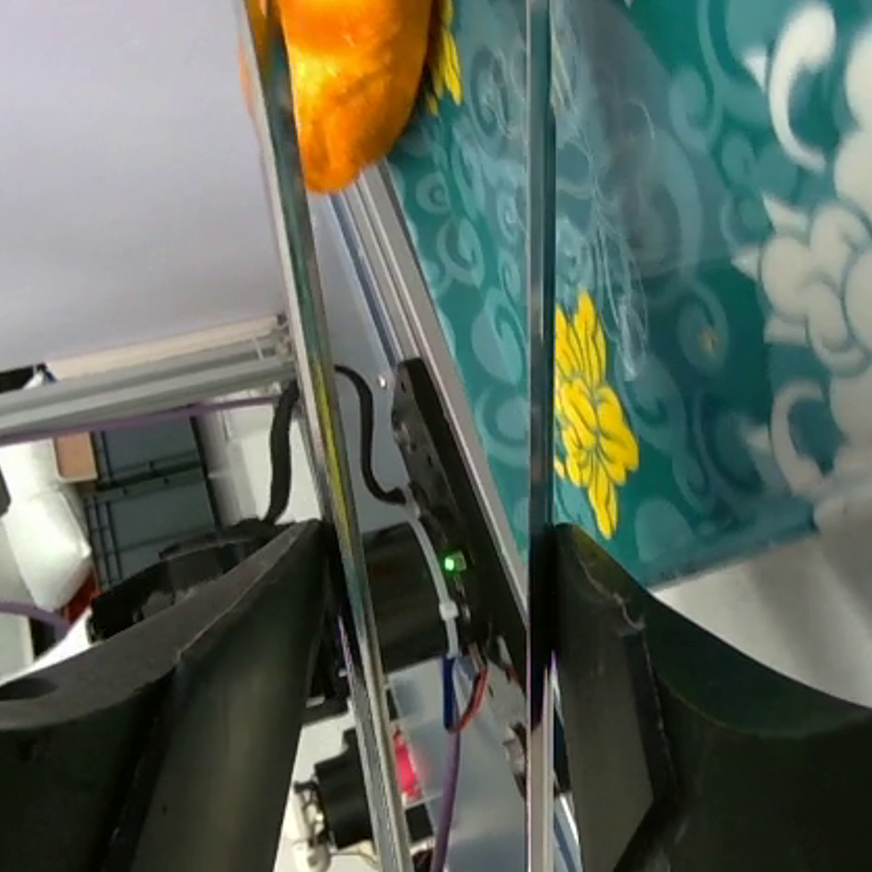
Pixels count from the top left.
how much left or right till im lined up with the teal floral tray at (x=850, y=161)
6cm to the right

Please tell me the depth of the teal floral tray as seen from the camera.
11cm

